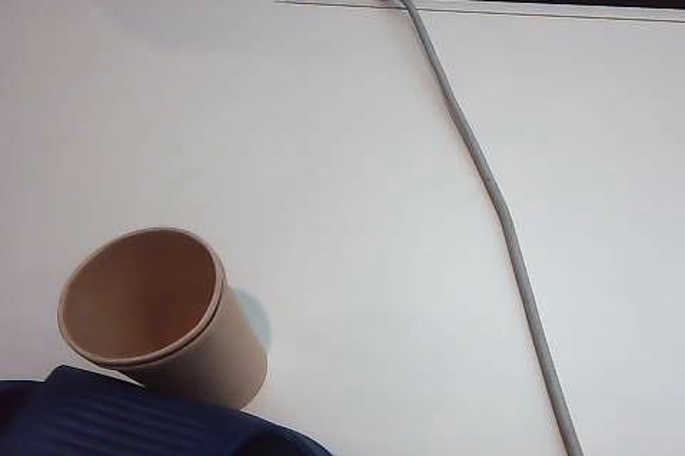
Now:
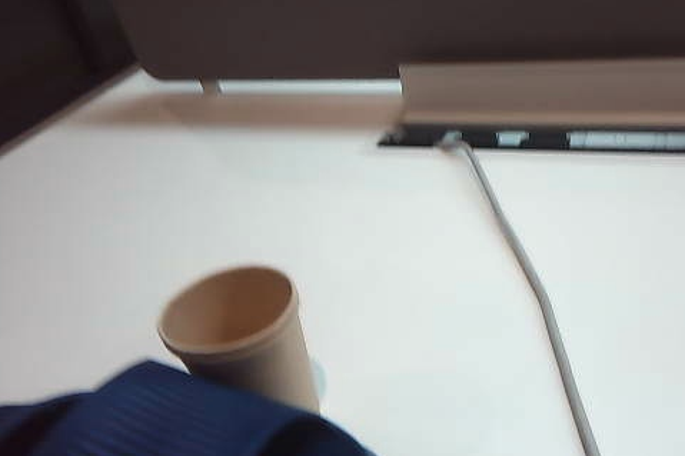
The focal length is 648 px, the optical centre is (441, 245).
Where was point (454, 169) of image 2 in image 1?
[392, 28]
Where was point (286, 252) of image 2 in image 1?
[202, 156]
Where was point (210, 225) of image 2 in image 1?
[107, 110]
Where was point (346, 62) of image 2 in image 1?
out of view
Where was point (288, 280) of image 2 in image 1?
[207, 251]
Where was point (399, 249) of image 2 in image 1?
[337, 145]
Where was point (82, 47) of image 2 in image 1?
out of view
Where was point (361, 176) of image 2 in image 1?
[280, 37]
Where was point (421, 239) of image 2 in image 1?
[360, 130]
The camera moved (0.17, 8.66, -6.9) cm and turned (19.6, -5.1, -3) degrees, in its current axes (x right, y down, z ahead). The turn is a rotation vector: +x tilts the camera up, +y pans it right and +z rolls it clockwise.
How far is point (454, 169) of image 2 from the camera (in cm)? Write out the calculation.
Same point in image 1: (392, 28)
Lens distortion: small
With the camera's turn undone = (392, 28) rotated by (-19.6, 5.1, 3) degrees = (456, 257)
Disparity in y = 257 - 169 = 88 px
Pixels from centre = 257 - 245 = 12 px
Depth = (focal length · move down - pixels from centre · move ahead) / disparity = (648 · 8.66 - 12 · (-6.9)) / 88 = (5611.68 - (-82.8)) / 88 = 5694.48 / 88 = 64.7 cm
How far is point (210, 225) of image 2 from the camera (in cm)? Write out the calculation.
Same point in image 1: (107, 110)
Lens distortion: small
With the camera's turn undone = (107, 110) rotated by (-19.6, 5.1, 3) degrees = (183, 320)
Disparity in y = 320 - 225 = 95 px
Pixels from centre = 320 - 245 = 75 px
Depth = (focal length · move down - pixels from centre · move ahead) / disparity = (648 · 8.66 - 75 · (-6.9)) / 95 = (5611.68 - (-517.5)) / 95 = 6129.18 / 95 = 64.5 cm
